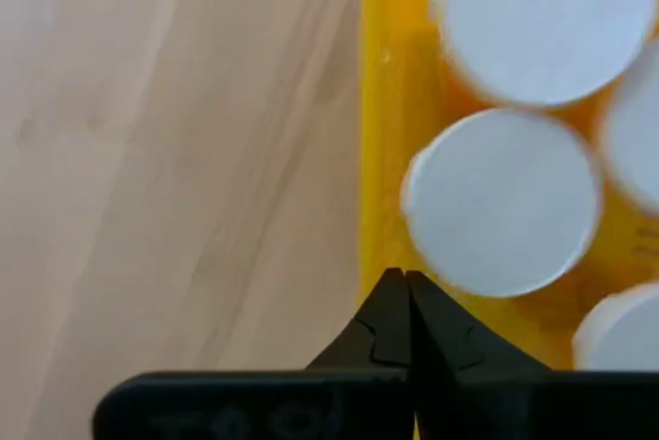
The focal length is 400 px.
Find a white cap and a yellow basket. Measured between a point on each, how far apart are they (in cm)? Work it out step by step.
White cap: at (500, 188), depth ≈ 9.6 cm
Yellow basket: at (647, 248), depth ≈ 15.4 cm
Difference in the image plane ≈ 7.9 cm
Depth difference = 15.4 − 9.6 = 5.8 cm
Total distance = √(difference in the image plane² + depth difference²) = √(7.9² + 5.8²) = 9.8 cm
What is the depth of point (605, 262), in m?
0.155
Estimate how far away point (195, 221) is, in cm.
16.8
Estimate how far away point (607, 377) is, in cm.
3.6
